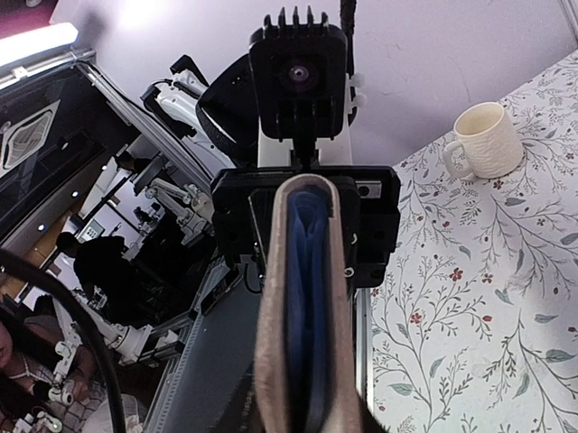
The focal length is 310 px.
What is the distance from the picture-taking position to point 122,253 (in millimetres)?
3192

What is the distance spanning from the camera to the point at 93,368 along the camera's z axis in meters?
0.78

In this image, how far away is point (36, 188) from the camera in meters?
3.94

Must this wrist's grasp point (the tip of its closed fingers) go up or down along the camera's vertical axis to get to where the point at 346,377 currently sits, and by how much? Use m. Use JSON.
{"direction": "up", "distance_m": 0.017}

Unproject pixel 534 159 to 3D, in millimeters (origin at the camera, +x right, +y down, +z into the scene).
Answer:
(372, -85, 362)

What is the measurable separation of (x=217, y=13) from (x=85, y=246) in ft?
9.32

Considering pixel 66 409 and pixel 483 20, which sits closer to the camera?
pixel 483 20

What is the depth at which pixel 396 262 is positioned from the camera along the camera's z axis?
1.475ft

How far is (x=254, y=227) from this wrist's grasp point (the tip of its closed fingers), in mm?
64

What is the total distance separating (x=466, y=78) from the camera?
1.847 feet

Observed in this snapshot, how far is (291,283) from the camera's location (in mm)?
77

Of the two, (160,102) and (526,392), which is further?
(160,102)

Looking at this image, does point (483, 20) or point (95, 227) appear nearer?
point (483, 20)

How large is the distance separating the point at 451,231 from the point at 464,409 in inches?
10.05

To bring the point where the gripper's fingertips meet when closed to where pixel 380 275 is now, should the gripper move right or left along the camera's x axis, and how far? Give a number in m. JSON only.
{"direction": "right", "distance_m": 0.050}

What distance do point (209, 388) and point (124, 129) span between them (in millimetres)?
779

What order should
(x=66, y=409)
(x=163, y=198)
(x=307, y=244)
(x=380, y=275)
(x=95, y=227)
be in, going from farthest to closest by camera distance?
1. (x=95, y=227)
2. (x=163, y=198)
3. (x=66, y=409)
4. (x=380, y=275)
5. (x=307, y=244)

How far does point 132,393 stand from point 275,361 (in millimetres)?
1085

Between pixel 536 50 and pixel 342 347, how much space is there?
0.80 metres

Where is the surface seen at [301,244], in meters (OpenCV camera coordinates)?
(0.003, 0.008, 0.085)

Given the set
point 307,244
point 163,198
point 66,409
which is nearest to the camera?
point 307,244

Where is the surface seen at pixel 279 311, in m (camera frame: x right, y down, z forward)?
(-0.003, 0.023, 0.071)

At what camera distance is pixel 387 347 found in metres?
0.35

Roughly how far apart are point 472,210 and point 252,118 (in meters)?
0.36

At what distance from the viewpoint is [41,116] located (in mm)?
2764

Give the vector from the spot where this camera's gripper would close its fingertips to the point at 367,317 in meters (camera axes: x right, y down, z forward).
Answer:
(0.108, 0.095, 0.321)

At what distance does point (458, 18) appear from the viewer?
1.608 ft
